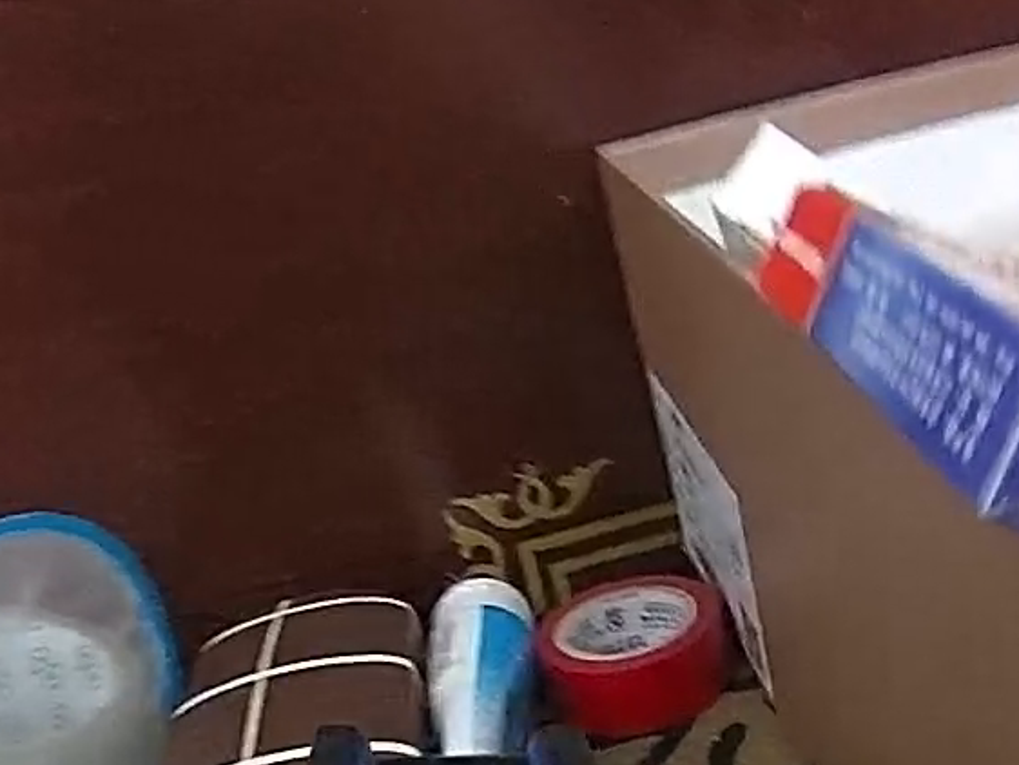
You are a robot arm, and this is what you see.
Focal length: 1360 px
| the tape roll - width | 4.4 cm |
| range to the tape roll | 31.1 cm |
